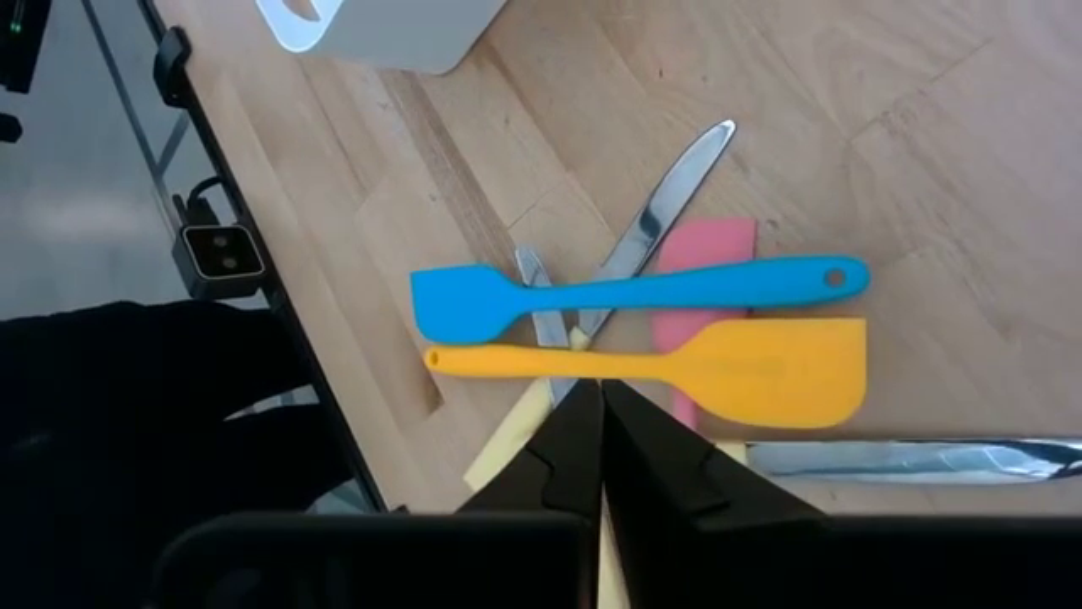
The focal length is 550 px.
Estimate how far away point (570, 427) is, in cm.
8.2
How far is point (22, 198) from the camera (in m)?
2.963
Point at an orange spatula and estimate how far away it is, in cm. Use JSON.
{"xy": [678, 362], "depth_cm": 22.2}
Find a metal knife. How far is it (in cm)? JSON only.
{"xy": [651, 215], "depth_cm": 23.6}
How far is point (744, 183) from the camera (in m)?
0.216
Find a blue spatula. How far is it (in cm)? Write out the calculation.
Position in the image: (626, 291)
Edges: (413, 306), (858, 294)
Span in pixels = √((858 − 413)² + (306 − 294)²) = 445 px
Actual span ≈ 20.5 cm
Depth = focal length × actual span ÷ span in pixels = 550 × 20.5 ÷ 445 = 25.3 cm
